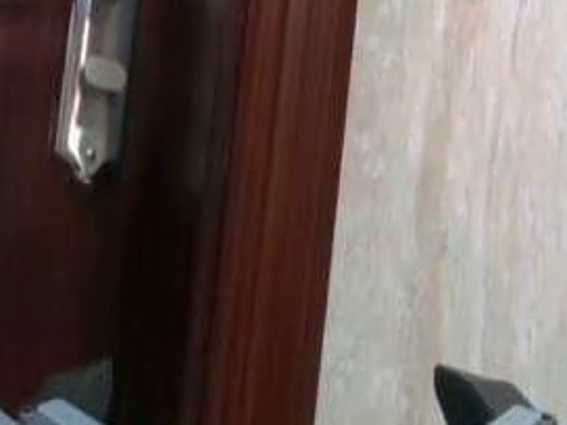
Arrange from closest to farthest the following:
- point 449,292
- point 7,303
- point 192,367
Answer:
point 192,367 → point 7,303 → point 449,292

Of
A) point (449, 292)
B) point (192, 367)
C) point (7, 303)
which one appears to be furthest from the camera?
point (449, 292)

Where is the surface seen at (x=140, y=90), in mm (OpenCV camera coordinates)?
(-96, -62, 445)

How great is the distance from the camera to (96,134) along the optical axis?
42.7cm

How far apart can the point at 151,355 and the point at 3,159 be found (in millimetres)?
130

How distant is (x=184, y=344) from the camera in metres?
0.383

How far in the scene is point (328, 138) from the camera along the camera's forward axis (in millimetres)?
381

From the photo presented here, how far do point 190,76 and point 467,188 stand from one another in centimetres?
19.3

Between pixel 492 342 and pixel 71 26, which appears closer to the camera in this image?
pixel 71 26

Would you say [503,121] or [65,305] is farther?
[503,121]

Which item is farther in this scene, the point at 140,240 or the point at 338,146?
the point at 140,240

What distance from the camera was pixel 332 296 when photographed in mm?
408

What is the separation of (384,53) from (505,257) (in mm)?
141

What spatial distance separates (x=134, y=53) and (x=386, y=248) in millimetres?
190

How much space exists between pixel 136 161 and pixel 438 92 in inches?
7.98

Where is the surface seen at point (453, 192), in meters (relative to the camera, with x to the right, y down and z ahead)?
(0.112, -0.010, 0.453)

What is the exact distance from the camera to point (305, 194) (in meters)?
0.375

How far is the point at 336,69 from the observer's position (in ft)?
1.257

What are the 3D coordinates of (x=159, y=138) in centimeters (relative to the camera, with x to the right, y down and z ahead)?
(-8.1, -3.7, 43.9)

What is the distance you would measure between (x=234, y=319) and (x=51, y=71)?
0.570 ft

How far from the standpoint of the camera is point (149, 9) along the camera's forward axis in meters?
0.447

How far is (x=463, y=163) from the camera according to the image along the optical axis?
0.457m

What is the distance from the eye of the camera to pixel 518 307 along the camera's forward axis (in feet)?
1.577
